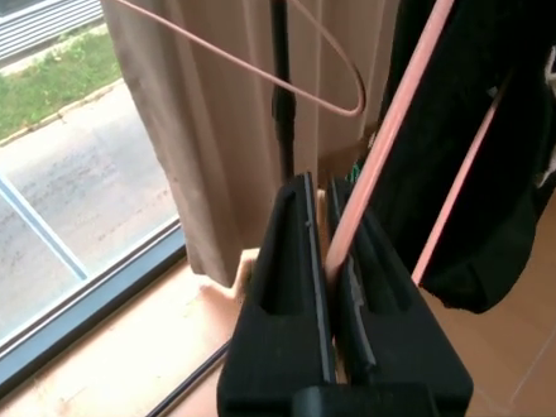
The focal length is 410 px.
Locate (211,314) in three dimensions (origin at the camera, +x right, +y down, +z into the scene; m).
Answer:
(-0.219, 0.345, 1.352)

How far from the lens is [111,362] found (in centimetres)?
127.5

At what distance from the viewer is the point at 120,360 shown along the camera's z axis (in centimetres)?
127.6

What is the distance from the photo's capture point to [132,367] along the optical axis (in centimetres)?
125.7

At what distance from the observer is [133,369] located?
1254 mm

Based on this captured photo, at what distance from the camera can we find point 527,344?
120.5cm

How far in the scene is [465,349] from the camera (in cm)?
120.2

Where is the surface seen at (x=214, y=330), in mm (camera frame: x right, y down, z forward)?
(-205, 388, 1314)

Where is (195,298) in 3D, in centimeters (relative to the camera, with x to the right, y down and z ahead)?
(-28.1, 30.5, 139.5)

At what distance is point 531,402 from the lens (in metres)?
1.105

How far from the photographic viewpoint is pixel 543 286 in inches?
51.91

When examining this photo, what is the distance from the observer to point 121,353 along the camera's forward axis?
4.237 ft
